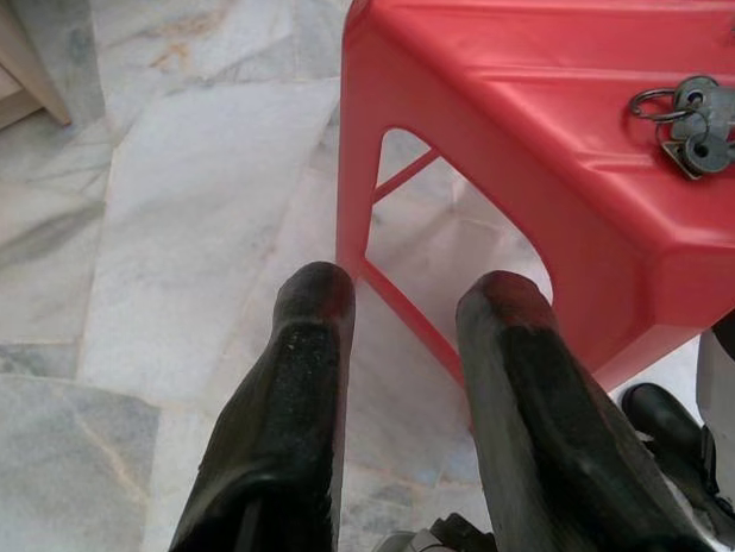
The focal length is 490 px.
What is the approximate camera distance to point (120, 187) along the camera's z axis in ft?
2.503

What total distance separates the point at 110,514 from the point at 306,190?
1.625ft

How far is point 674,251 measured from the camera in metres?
0.194

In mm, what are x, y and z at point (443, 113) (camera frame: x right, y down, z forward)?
(40, -86, 256)

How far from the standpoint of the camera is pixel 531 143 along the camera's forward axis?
220mm

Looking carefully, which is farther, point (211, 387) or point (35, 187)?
point (35, 187)

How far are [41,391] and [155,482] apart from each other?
0.672ft

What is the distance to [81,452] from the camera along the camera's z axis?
60.4 centimetres

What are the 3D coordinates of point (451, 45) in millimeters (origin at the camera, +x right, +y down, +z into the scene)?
(42, -116, 243)

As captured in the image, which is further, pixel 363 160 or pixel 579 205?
pixel 363 160

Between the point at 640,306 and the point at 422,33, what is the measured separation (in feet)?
0.564

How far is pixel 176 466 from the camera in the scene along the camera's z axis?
1.944 feet

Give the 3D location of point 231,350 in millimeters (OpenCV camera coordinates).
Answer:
(-182, 100, 646)

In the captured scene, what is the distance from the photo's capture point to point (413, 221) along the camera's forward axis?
699 millimetres

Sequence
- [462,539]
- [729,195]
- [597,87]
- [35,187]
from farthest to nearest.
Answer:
1. [35,187]
2. [462,539]
3. [597,87]
4. [729,195]

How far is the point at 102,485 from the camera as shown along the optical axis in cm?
58.8

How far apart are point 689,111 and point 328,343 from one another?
209 mm

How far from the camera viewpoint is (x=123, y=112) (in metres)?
0.819

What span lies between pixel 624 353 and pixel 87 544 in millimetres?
625

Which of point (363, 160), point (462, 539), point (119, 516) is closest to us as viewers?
point (462, 539)

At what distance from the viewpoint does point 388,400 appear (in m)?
0.606

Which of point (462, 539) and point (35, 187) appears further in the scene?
point (35, 187)

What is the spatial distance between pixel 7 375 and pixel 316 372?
76.4cm
